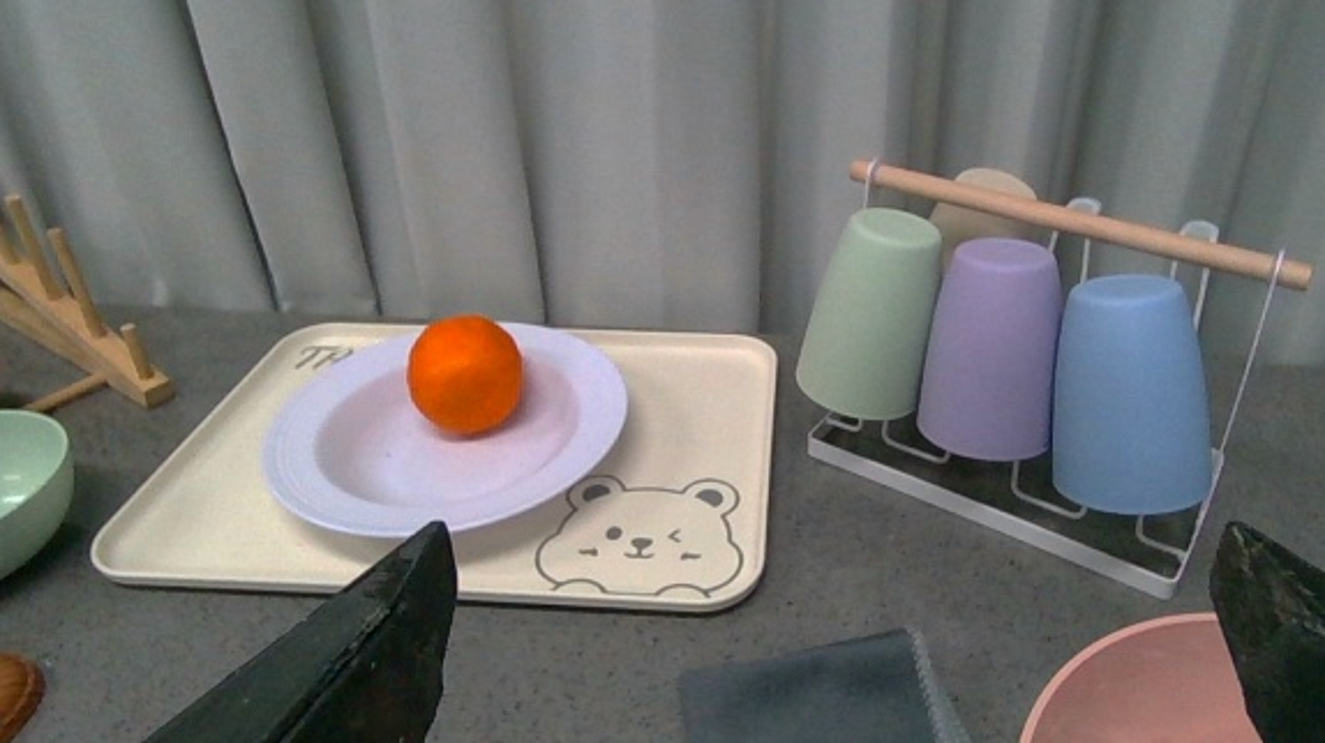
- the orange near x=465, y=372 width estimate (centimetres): 7.1
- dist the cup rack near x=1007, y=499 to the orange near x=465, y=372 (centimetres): 34.3
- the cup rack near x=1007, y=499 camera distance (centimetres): 54.9
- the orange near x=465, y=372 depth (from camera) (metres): 0.580
